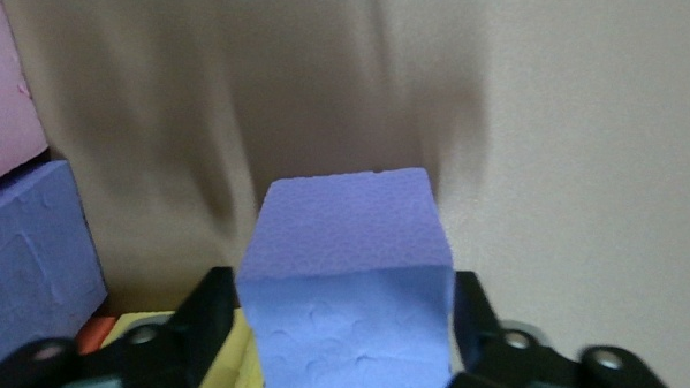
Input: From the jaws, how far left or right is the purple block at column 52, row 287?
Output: I'd say 10.2 centimeters to the left.
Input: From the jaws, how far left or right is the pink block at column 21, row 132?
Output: I'd say 11.1 centimeters to the left.
